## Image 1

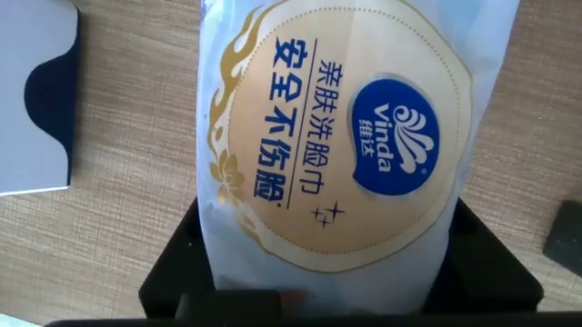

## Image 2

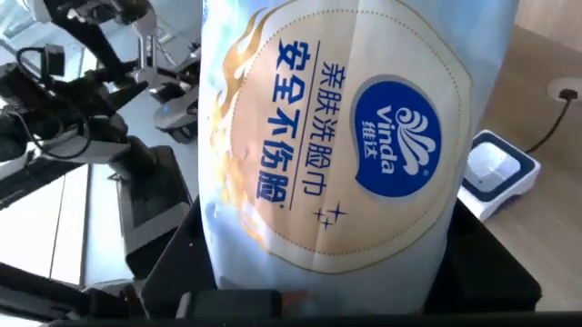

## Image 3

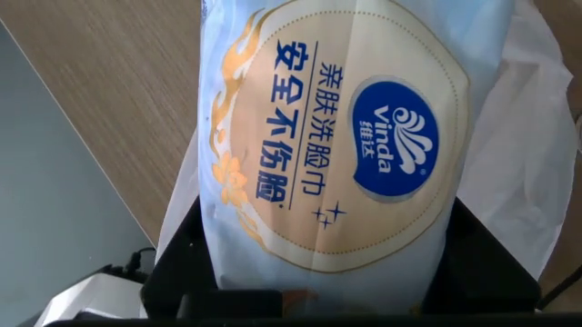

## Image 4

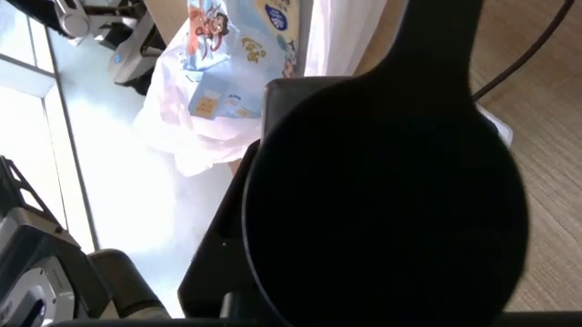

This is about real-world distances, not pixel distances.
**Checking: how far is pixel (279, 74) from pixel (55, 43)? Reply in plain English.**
Best guess: 327.3 cm.

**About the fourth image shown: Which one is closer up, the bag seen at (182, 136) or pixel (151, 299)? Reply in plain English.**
Going with the bag seen at (182, 136).

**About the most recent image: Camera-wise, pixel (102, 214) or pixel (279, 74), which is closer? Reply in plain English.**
Pretty sure it's pixel (279, 74).

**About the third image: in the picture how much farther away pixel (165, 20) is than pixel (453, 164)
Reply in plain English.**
Looks like 22.4 cm.

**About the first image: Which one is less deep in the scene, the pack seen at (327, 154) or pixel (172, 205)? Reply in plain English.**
It looks like the pack seen at (327, 154) is nearer.

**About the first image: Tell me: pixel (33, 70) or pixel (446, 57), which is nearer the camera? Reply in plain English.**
It's pixel (446, 57).

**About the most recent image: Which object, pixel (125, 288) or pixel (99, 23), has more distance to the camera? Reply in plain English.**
Pixel (99, 23), I'd say.

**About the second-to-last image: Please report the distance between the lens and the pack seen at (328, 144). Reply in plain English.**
6.4 cm from the camera.

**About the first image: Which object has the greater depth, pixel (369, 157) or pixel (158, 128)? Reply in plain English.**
That's pixel (158, 128).

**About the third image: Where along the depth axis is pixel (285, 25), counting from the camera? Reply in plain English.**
That's 6.1 cm.

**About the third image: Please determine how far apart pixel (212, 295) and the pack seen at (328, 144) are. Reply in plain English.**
I get 4.1 cm.

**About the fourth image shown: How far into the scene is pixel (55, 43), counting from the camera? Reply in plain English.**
262.0 cm.

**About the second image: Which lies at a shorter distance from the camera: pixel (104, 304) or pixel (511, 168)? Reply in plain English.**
Pixel (511, 168) is closer to the camera.

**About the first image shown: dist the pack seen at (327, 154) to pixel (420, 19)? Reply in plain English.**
My estimate is 3.3 cm.

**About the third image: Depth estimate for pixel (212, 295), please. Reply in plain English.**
Pixel (212, 295) sits about 6.4 cm away.

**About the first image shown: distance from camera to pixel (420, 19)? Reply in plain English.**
About 6.0 cm from the camera.

